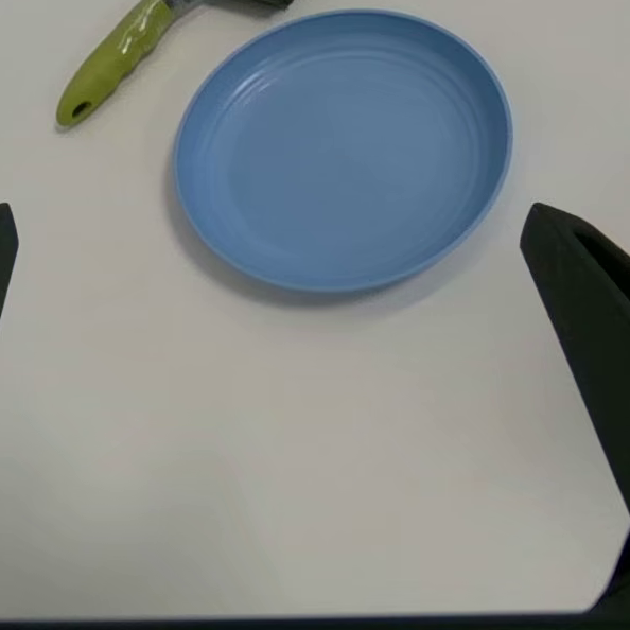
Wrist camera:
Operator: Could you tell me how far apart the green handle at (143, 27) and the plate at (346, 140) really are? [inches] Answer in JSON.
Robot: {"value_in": 6.9}
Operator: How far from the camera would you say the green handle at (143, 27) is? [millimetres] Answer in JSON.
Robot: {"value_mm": 490}
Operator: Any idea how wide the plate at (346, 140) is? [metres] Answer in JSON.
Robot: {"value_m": 0.197}
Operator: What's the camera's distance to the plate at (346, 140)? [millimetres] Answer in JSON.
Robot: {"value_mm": 424}
